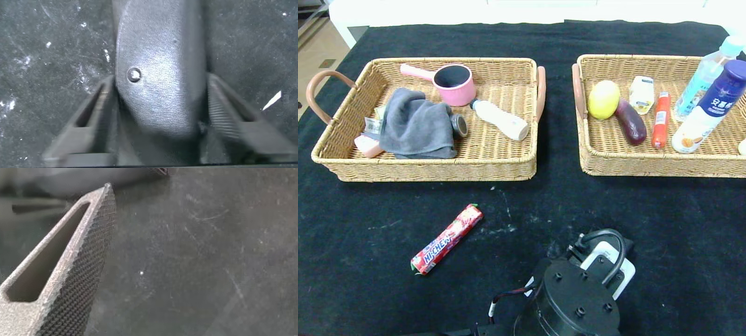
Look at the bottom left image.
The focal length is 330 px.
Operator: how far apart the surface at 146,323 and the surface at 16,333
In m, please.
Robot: 0.215
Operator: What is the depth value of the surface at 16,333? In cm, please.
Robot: 8.6
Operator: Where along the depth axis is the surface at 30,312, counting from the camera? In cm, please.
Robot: 9.0
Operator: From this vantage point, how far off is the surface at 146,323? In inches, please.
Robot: 11.6
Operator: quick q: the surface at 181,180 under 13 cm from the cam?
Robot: nope
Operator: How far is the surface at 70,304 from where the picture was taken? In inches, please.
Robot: 4.0
